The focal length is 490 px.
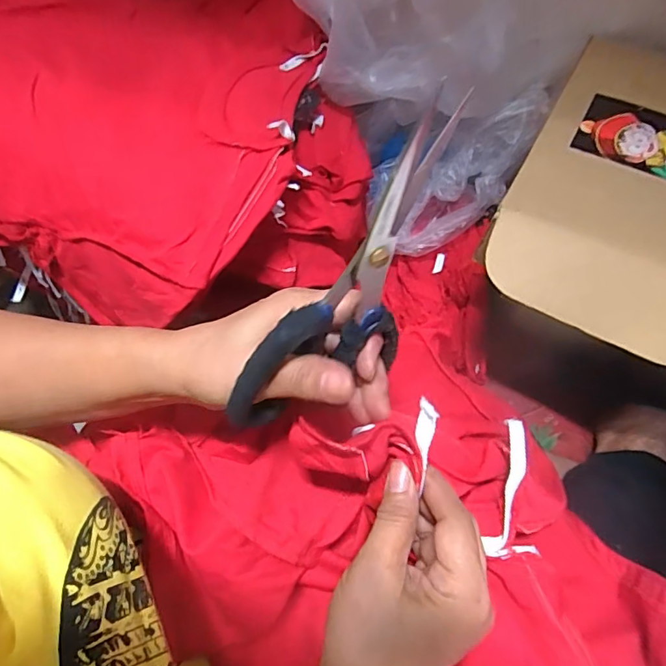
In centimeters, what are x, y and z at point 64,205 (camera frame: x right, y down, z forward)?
(-26.6, -12.4, 45.9)

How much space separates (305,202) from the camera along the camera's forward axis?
0.53m

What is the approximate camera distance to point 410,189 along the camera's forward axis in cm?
21.2

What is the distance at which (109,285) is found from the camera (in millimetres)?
495

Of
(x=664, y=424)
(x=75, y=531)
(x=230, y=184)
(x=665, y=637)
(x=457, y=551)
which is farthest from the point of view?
(x=664, y=424)

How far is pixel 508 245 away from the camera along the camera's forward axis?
0.43 metres

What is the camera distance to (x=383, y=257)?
226 mm

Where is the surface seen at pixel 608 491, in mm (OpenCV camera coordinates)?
(278, 166, 536)

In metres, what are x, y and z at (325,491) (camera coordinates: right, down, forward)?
(-0.008, 0.107, 0.324)

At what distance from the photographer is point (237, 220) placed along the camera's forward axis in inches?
17.70

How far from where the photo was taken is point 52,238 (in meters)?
0.47

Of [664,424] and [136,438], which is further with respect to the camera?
[664,424]

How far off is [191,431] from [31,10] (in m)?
0.55

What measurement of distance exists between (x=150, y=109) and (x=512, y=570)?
0.51 meters

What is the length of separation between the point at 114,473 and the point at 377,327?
21.1 centimetres

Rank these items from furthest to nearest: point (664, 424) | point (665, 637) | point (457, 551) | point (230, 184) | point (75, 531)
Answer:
point (664, 424)
point (230, 184)
point (665, 637)
point (457, 551)
point (75, 531)

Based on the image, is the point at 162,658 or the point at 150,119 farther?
the point at 150,119

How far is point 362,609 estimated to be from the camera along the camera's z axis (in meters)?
0.23

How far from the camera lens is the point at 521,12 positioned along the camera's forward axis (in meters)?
0.57

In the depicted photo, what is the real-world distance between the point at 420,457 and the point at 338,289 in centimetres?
9.7

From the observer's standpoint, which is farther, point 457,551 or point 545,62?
point 545,62

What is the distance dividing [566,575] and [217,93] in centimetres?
51.1

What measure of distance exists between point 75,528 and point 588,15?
2.131ft
